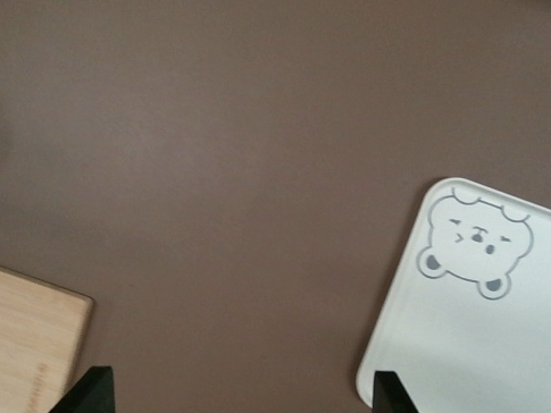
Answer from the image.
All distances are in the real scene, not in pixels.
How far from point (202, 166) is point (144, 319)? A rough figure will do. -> about 7 in
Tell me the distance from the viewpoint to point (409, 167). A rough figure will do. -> about 19 in
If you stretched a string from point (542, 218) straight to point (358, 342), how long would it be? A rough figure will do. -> about 9 in
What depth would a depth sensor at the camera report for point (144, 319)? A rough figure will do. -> about 19 in
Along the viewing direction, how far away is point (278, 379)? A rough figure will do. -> about 19 in
